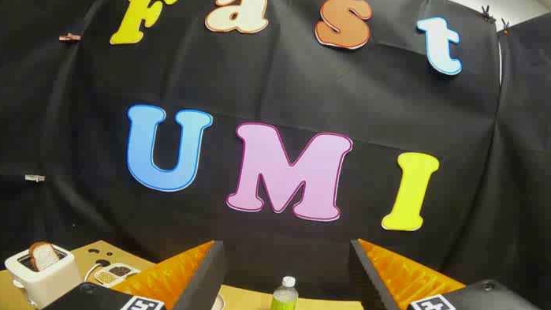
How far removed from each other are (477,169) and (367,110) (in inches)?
18.41

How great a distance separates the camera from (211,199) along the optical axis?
0.790 meters

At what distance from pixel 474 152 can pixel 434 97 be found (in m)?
0.264

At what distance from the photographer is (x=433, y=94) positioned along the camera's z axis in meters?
0.694

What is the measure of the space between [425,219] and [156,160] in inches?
36.04

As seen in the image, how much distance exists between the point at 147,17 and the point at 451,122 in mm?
1197

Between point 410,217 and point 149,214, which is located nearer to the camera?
point 410,217

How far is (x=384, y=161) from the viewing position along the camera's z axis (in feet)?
2.368

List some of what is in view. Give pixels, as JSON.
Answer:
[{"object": "bread slice", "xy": [43, 255]}]

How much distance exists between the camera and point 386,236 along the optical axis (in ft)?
2.395

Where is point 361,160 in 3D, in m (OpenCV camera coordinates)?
(0.251, 0.020, 0.729)

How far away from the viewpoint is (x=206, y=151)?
0.783 metres

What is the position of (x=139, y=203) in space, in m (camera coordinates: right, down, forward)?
(-0.493, 0.205, 0.834)

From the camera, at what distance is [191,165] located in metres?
0.793

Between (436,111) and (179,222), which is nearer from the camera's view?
(436,111)

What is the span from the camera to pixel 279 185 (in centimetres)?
75.5

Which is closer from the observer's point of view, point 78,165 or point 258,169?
point 258,169

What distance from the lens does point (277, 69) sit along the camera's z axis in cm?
74.5
